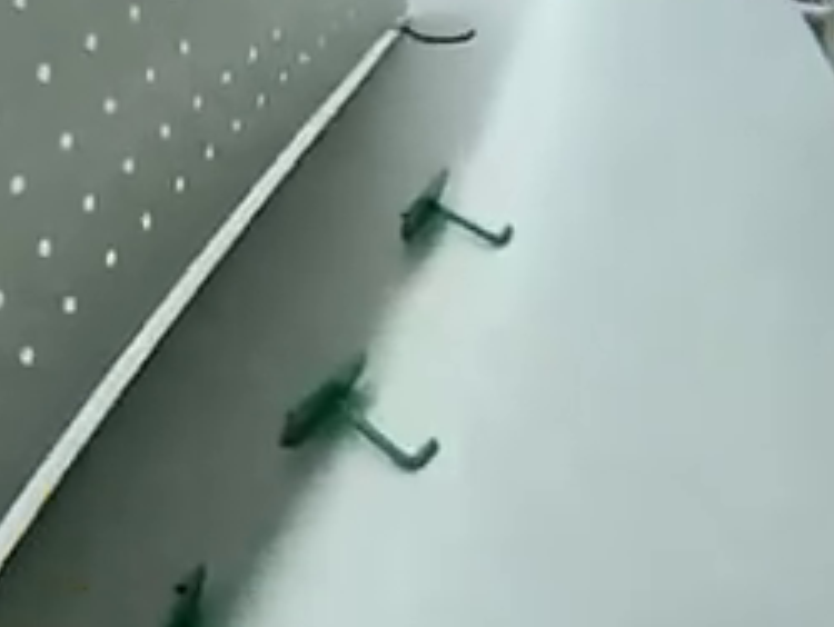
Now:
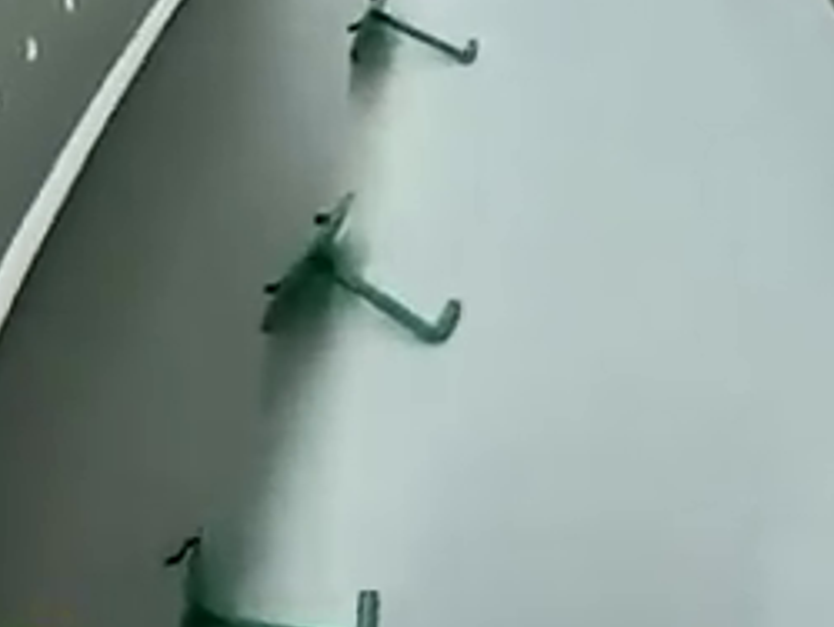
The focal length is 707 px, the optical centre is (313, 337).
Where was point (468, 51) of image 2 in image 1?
[504, 236]
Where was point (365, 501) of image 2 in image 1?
[328, 578]
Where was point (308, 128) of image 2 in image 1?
[357, 296]
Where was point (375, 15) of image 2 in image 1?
[429, 204]
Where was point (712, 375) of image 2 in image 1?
[646, 518]
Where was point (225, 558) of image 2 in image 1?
[220, 599]
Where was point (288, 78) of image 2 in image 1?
[352, 253]
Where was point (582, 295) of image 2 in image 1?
[543, 444]
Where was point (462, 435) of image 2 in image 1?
[414, 541]
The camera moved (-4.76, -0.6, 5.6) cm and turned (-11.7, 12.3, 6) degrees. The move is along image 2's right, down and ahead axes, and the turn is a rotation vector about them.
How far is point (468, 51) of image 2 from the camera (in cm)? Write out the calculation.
Match in image 1: (504, 236)
Lens distortion: too large to triangulate
Depth ≈ 24.6 cm
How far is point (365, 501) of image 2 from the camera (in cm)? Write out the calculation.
Match in image 1: (328, 578)
Lens distortion: too large to triangulate
Depth ≈ 15.9 cm
